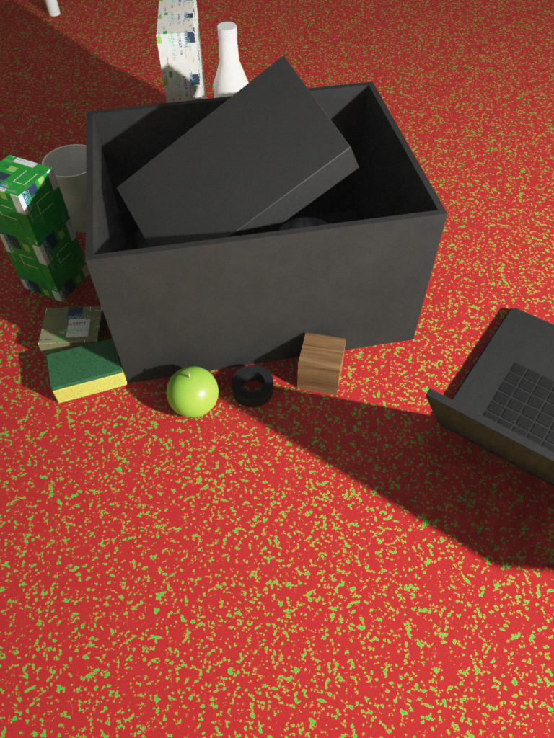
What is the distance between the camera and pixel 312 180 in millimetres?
682

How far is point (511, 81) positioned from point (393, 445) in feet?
3.16

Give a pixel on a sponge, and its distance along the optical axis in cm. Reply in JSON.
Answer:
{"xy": [85, 370], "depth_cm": 77.4}

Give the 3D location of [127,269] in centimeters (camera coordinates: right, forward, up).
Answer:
(-16.2, 64.9, 10.8)

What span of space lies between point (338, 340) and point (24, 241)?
0.45 metres

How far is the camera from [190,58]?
2.844ft

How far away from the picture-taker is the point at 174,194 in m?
0.73

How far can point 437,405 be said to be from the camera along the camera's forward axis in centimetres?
57.8

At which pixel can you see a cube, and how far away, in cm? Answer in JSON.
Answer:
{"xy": [320, 363], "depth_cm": 75.4}

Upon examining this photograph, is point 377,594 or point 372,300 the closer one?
point 377,594

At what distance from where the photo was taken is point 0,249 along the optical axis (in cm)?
96.7

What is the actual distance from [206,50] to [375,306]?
3.068 ft

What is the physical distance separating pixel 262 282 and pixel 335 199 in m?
0.36

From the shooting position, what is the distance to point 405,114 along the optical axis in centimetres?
120.5

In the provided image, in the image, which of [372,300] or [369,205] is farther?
[369,205]

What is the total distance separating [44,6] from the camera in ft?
5.00

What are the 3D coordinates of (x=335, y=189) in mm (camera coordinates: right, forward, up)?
(95, 975, 294)

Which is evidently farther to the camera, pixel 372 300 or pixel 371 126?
pixel 371 126

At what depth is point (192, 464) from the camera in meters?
0.73
